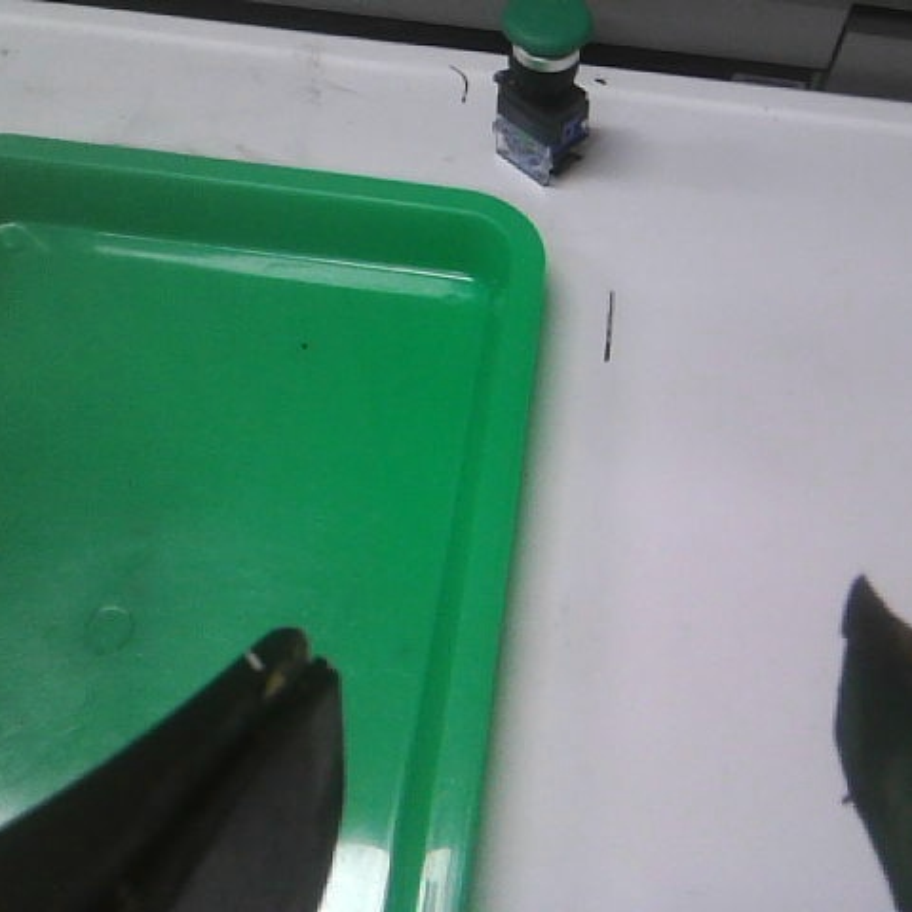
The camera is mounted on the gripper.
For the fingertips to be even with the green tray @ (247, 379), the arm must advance 10.1 in.
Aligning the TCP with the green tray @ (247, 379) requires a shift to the left.
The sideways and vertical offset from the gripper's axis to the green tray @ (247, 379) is 5.1 in to the left and 1.5 in down.
